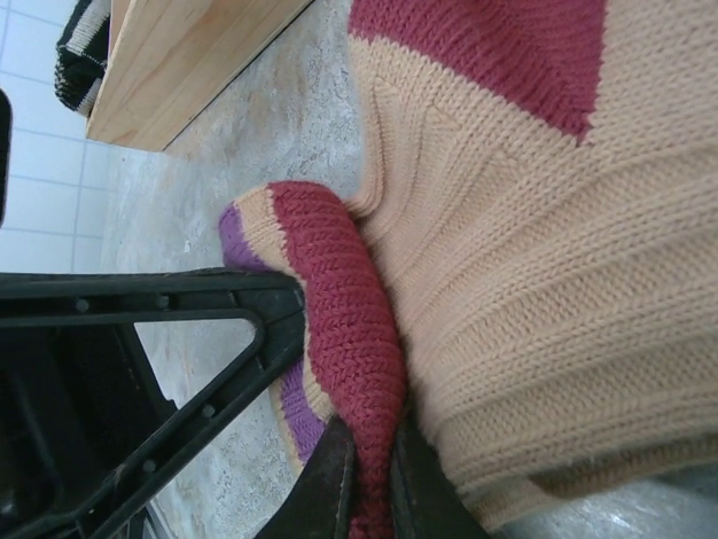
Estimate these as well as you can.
Q1. How far does the point at (457, 181) lie from the point of view of this shot (m)? Use a full sentence.
A1. The scene depth at the point at (457, 181) is 0.07 m.

Q2. Is the point at (567, 179) nearer the camera than the point at (334, 244) is?
A2. yes

Q3. What distance separates the point at (567, 179) from the point at (16, 418) (m)? Use a full sentence.
A3. From the point at (567, 179) to the point at (16, 418) it is 0.11 m.

Q4. What is the depth value of the point at (16, 418) (m)? Use a full sentence.
A4. Along the camera's viewing axis, the point at (16, 418) is 0.09 m out.

